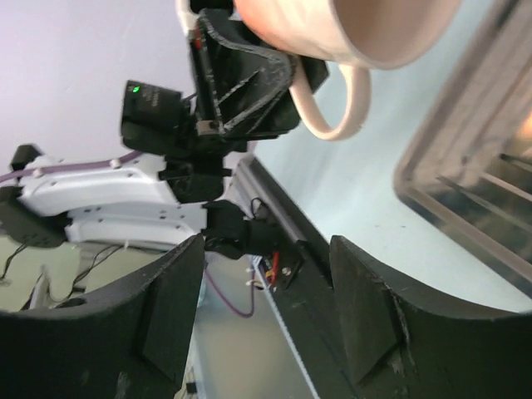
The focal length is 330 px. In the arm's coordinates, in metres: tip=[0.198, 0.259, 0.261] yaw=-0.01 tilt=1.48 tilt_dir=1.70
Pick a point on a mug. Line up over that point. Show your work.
Mug: pixel (364, 35)
Spot straight below the gripper: (527, 297)
Gap right in the picture ≈ 0.063 m (measured in the arm's xy plane; from this camera angle, the point appears left of the landing spot)
Gap up in the picture ≈ 0.082 m
Picture right, in the arm's axes = (cos(yaw), sin(yaw)) = (cos(-0.01), sin(-0.01)) = (1.000, -0.010)
Picture up, in the arm's axes = (-sin(yaw), cos(yaw)) = (0.010, 1.000)
Move = gap right × picture right + gap up × picture up = 0.063 × (1.000, -0.010) + 0.082 × (0.010, 1.000) = (0.064, 0.081) m
Goal = tip + move = (0.198, 0.259) + (0.064, 0.081) = (0.262, 0.340) m
Length of the move = √(0.064² + 0.081²) = 0.103 m
Lined up before moving (within 0.02 m)? 0.103 ≥ 0.02, so no
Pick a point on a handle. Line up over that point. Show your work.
Handle: pixel (357, 78)
Spot straight below the gripper: (527, 297)
Gap right in the picture ≈ 0.052 m (measured in the arm's xy plane; from this camera angle, the point appears left of the landing spot)
Gap up in the picture ≈ 0.065 m
Picture right, in the arm's axes = (cos(yaw), sin(yaw)) = (cos(-0.01), sin(-0.01)) = (1.000, -0.010)
Picture up, in the arm's axes = (-sin(yaw), cos(yaw)) = (0.010, 1.000)
Move = gap right × picture right + gap up × picture up = 0.052 × (1.000, -0.010) + 0.065 × (0.010, 1.000) = (0.053, 0.064) m
Goal = tip + move = (0.198, 0.259) + (0.053, 0.064) = (0.251, 0.323) m
Length of the move = √(0.053² + 0.064²) = 0.083 m
Lined up before moving (within 0.02 m)? 0.083 ≥ 0.02, so no
